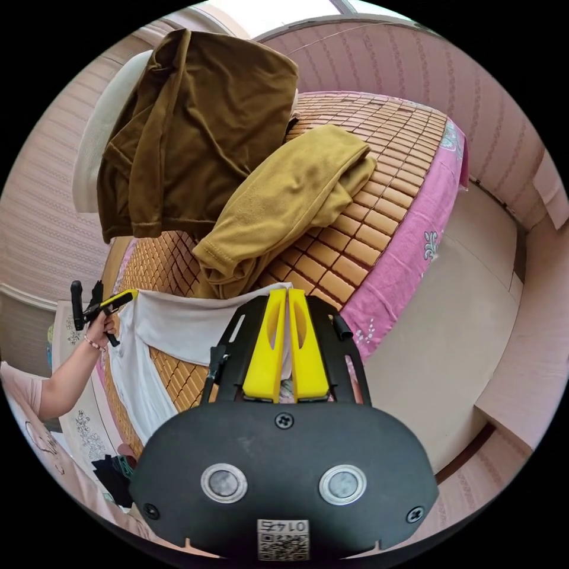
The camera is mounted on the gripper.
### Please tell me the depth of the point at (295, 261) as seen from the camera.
It's roughly 248 mm from the lens.

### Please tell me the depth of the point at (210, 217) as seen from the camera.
It's roughly 240 mm from the lens.

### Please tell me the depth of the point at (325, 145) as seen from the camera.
It's roughly 185 mm from the lens.

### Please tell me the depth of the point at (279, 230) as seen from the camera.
It's roughly 192 mm from the lens.

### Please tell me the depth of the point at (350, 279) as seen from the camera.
It's roughly 206 mm from the lens.

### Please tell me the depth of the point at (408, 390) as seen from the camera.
It's roughly 578 mm from the lens.

